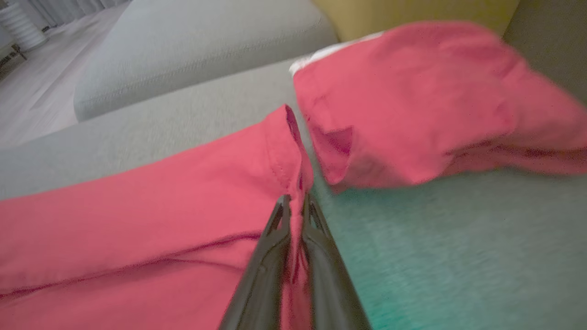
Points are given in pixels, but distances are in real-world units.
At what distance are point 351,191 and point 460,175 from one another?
0.228ft

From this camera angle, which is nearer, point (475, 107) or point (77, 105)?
point (475, 107)

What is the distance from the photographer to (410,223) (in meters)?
0.127

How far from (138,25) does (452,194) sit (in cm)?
68.1

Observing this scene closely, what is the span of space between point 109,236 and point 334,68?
187 mm

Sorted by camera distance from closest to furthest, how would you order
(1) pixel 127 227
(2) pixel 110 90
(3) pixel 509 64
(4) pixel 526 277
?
(4) pixel 526 277 < (1) pixel 127 227 < (3) pixel 509 64 < (2) pixel 110 90

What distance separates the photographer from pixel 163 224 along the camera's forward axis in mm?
130

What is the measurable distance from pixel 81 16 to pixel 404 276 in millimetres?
4079

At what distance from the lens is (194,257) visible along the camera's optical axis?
0.379 feet

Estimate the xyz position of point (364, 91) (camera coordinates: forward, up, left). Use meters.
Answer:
(0.141, 0.057, -0.044)

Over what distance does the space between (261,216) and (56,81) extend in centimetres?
213.6

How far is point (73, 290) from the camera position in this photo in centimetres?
11.9

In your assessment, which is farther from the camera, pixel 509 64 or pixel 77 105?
pixel 77 105

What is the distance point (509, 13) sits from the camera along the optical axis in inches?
14.63

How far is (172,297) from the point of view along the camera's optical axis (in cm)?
11.0

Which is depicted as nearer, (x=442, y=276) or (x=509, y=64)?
(x=442, y=276)

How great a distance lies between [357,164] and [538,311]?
0.352 feet

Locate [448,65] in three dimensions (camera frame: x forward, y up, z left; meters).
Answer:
(0.144, 0.077, -0.101)

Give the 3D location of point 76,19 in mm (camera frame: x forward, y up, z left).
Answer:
(2511, 1956, 2584)

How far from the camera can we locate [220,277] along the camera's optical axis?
11.2 centimetres

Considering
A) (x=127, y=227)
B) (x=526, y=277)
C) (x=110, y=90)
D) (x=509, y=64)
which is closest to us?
(x=526, y=277)

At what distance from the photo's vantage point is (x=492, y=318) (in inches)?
3.85

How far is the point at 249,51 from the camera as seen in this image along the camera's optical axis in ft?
1.337
